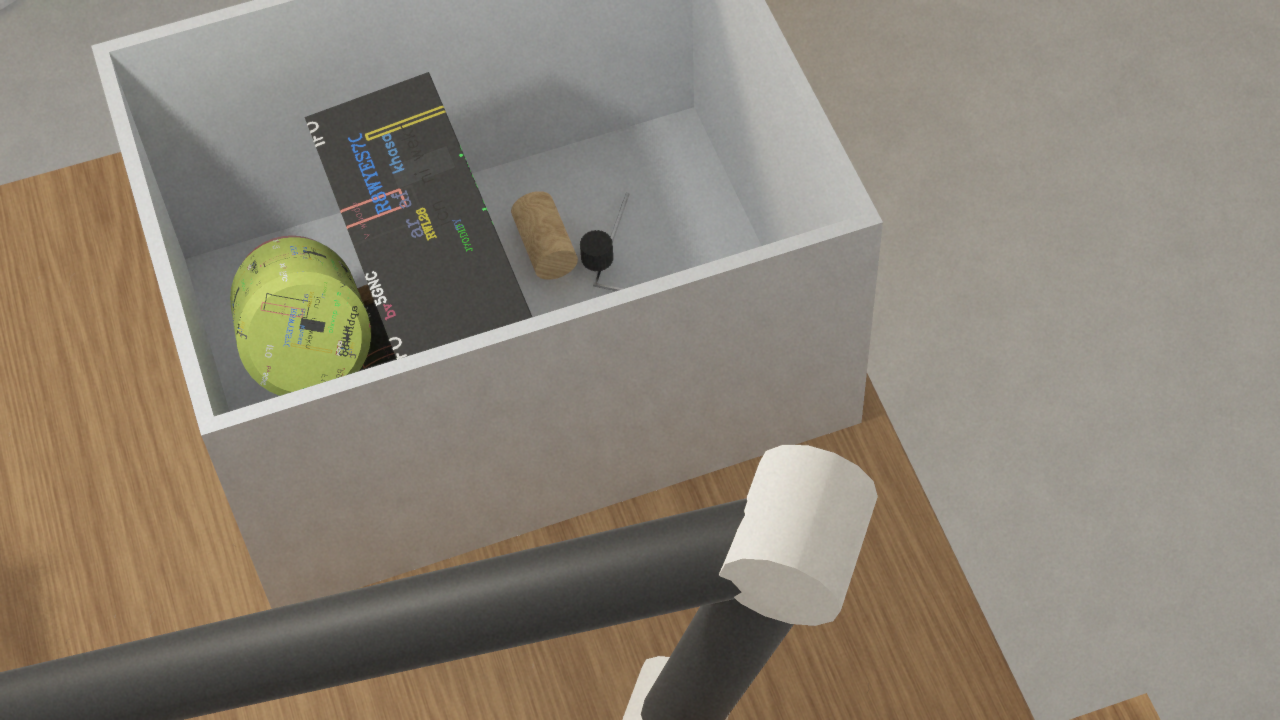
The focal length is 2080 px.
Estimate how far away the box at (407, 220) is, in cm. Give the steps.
Physical size ~ 8.1 cm
Edge pixels: (352, 242), (479, 194)
Size in pixels = sqrt((479 - 352)**2 + (242 - 194)**2) = 136 px
Depth = focal length * physical size / size in pixels = 2080 * 8.1 / 136 = 123.9 cm
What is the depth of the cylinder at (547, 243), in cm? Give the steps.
Physical size ~ 6.3 cm
Edge pixels: (526, 194), (561, 276)
Size in pixels = sqrt((561 - 526)**2 + (276 - 194)**2) = 89 px
Depth = focal length * physical size / size in pixels = 2080 * 6.3 / 89 = 147.2 cm
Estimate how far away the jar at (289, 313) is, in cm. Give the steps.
Physical size ~ 7.4 cm
Edge pixels: (235, 330), (358, 292)
Size in pixels = sqrt((358 - 235)**2 + (330 - 292)**2) = 129 px
Depth = focal length * physical size / size in pixels = 2080 * 7.4 / 129 = 119.3 cm
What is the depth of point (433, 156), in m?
1.26
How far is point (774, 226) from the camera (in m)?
1.40
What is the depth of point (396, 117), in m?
1.27
